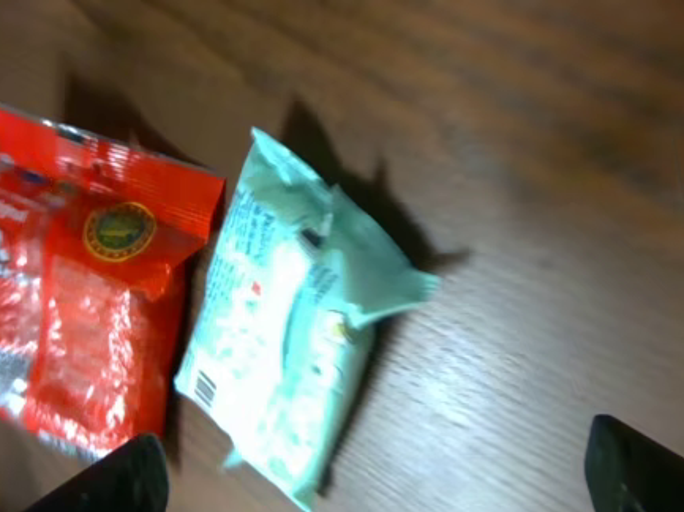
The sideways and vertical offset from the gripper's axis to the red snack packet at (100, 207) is 0.110m to the left and 0.011m up.
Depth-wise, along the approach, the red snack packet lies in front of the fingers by 0.133m.
